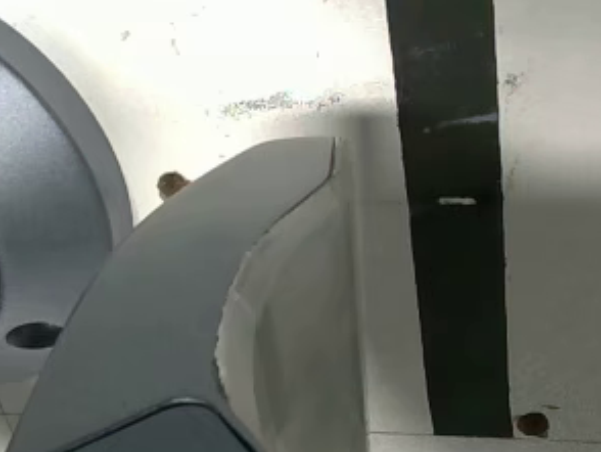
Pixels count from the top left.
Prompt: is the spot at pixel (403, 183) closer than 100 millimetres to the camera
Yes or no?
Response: no

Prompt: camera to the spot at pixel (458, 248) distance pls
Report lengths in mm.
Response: approximately 174 millimetres

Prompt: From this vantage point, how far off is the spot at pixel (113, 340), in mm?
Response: approximately 85 millimetres

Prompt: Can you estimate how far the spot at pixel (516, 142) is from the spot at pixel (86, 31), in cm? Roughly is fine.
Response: approximately 9 centimetres

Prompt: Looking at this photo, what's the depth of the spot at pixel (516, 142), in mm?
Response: approximately 158 millimetres

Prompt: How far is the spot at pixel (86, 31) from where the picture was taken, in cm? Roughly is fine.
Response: approximately 17 centimetres

